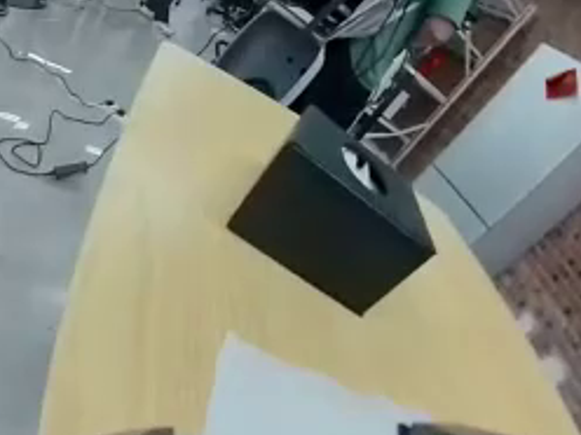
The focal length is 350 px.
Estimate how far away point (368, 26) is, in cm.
88.4
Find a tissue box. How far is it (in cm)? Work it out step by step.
Position in the image: (338, 218)
Opposite edges: (268, 166), (417, 268)
Size in the image = sqrt((417 - 268)^2 + (268 - 166)^2) = 181 px
Physical size: about 11.3 cm
Depth = focal length * physical size / size in the image = 350 * 11.3 / 181 = 21.9 cm
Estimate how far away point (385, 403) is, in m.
0.205
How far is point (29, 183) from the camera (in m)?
1.018
